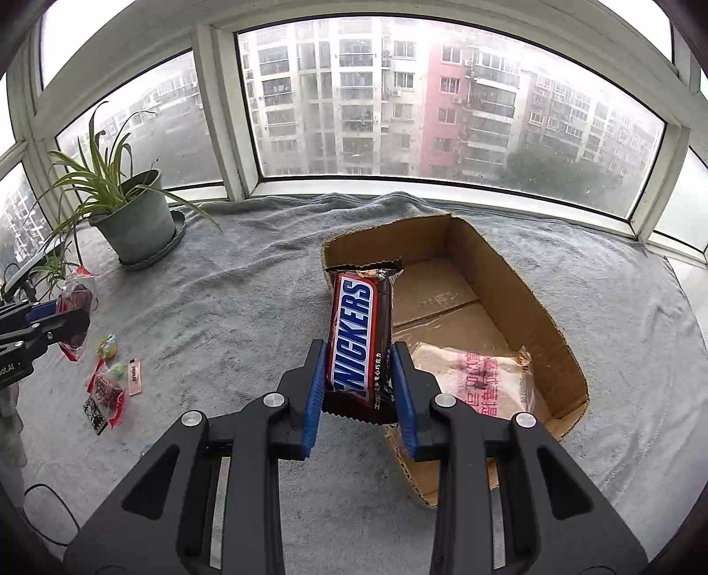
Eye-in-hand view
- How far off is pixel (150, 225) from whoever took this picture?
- 0.326 meters
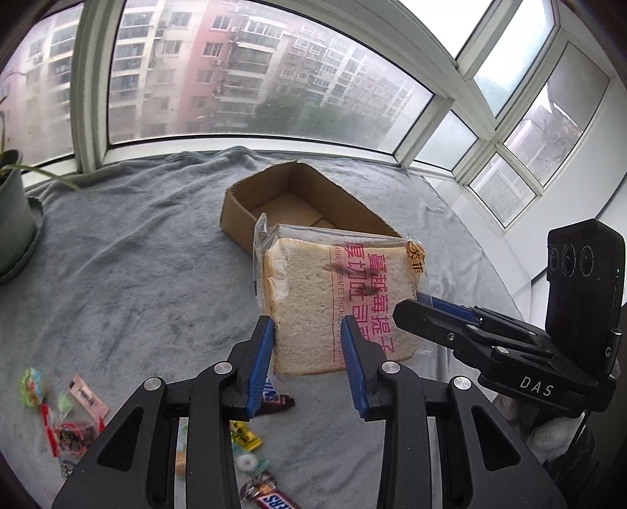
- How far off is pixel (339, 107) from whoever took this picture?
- 0.488 meters
